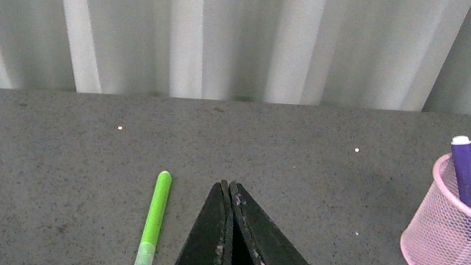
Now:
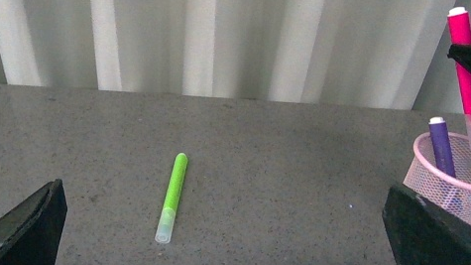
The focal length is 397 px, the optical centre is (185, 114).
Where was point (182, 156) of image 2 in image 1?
[166, 175]
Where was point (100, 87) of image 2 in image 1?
[78, 89]
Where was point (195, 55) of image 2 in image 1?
[182, 53]
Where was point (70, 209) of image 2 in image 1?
[35, 244]
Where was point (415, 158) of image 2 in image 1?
[435, 185]
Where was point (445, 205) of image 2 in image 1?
out of view
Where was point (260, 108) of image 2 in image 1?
[255, 112]
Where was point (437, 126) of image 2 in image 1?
[462, 147]
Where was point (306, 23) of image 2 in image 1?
[307, 18]
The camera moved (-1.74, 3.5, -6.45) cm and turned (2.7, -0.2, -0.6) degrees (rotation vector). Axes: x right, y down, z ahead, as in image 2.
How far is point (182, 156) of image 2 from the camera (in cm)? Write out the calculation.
Match in image 1: (166, 175)
Lens distortion: small
With the camera's turn undone = (166, 175) rotated by (-2.7, 0.2, 0.6) degrees = (166, 194)
Parallax in y = 194 - 156 = 38 px
Pixels from centre = 194 - 114 = 80 px
Depth = (focal length · move down - pixels from centre · move ahead) / parallax = (397 · 3.5 - 80 · (-6.45)) / 38 = (1389.5 - (-516)) / 38 = 1905.5 / 38 = 50.1 cm
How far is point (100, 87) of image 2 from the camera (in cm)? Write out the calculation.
Match in image 1: (78, 89)
Lens distortion: small
With the camera's turn undone = (78, 89) rotated by (-2.7, 0.2, 0.6) degrees = (80, 107)
Parallax in x = 80 - 100 = -20 px
Pixels from centre = 80 - 185 = -105 px
Depth = (focal length · move right - pixels from centre · move ahead) / parallax = (397 · (-1.74) - (-105) · (-6.45)) / (-20) = (-690.78 - 677.25) / (-20) = -1368.03 / (-20) = 68.4 cm
